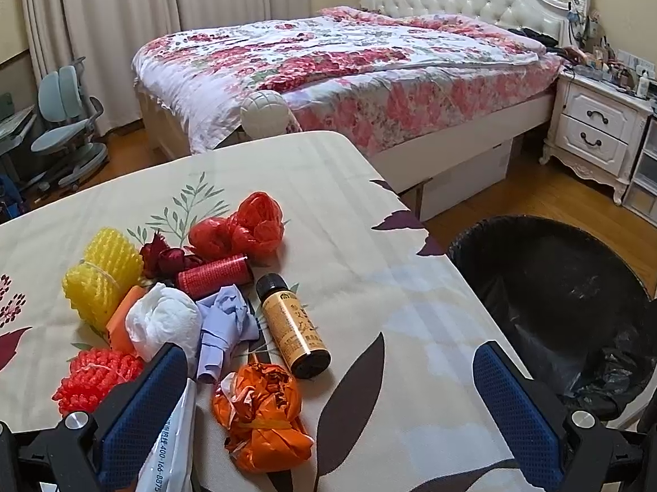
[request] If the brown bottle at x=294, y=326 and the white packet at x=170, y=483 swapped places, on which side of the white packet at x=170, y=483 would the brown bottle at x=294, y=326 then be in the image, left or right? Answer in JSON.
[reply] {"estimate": "left"}
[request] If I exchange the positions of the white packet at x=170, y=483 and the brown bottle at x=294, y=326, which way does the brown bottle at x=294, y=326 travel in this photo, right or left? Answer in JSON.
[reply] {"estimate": "left"}
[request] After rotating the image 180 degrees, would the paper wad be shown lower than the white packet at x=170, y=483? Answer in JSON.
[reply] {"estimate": "yes"}
